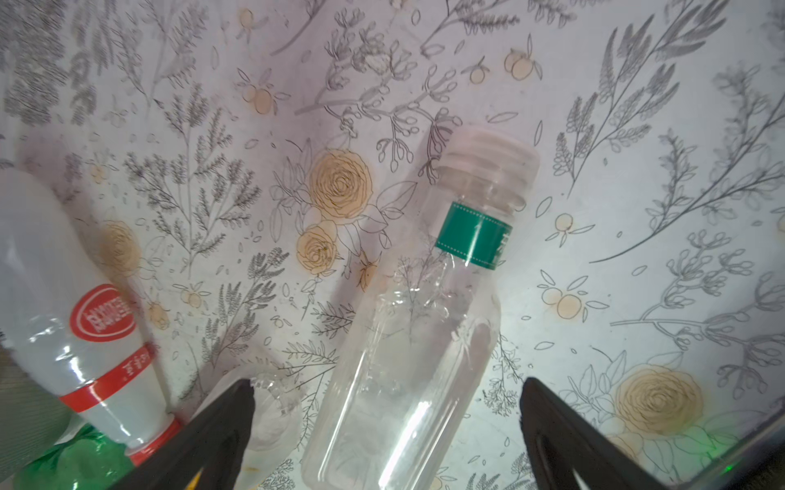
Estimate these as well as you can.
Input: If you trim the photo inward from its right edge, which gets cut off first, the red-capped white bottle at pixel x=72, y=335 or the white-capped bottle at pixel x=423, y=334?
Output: the white-capped bottle
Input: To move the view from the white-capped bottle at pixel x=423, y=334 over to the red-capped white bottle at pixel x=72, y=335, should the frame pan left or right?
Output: left
